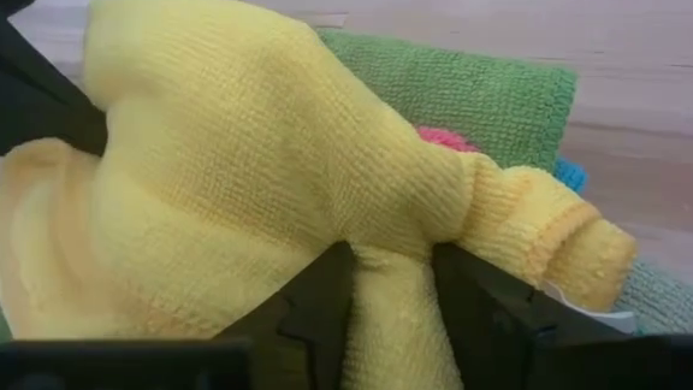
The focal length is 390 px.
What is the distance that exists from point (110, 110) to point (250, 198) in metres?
0.062

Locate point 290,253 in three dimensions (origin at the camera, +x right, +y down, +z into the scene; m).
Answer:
(-0.015, 0.016, 0.109)

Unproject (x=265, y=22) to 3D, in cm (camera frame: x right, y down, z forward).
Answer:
(-2.3, -4.8, 10.8)

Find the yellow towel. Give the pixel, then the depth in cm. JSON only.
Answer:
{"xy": [246, 176], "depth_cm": 10.6}

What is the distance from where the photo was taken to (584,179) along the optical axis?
0.395 ft

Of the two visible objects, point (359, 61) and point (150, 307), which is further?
point (359, 61)

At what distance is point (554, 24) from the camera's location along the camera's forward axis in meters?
0.162

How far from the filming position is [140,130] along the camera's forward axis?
0.116m

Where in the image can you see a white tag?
[620, 321]

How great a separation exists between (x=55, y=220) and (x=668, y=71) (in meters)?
0.221

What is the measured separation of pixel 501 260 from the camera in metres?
0.093

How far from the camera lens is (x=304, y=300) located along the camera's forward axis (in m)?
0.070

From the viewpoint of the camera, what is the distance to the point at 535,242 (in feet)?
0.295

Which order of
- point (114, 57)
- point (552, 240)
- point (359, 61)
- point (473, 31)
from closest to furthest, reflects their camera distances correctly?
point (552, 240) < point (114, 57) < point (359, 61) < point (473, 31)

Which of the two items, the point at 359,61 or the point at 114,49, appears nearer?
the point at 114,49

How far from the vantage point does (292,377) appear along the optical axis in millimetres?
48

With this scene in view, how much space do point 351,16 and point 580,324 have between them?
182 mm

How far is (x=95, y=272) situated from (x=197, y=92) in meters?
0.060

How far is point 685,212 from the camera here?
0.120 meters
